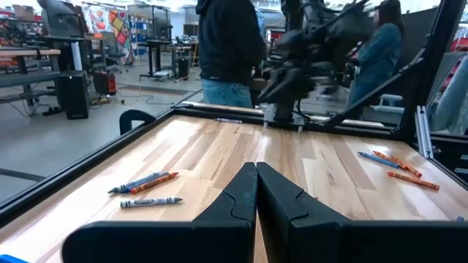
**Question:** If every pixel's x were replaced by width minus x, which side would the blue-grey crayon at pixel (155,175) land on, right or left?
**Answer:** right

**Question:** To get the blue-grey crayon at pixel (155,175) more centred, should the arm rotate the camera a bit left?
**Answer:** yes

